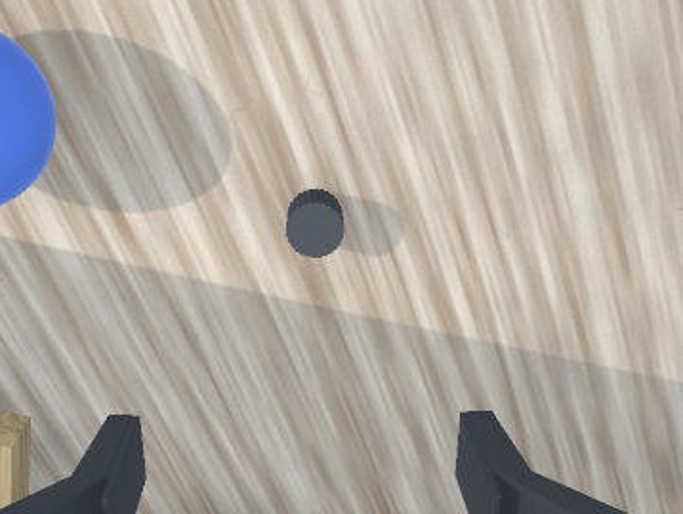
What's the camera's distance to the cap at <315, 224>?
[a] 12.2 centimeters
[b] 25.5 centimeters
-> b
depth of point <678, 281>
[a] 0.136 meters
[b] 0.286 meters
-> b
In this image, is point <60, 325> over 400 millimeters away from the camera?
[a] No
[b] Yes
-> a
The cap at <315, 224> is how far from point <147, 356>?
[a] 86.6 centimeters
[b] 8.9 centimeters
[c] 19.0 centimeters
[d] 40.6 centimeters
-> b
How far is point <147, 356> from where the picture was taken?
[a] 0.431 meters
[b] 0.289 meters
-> b
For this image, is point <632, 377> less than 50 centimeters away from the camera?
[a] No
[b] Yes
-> b
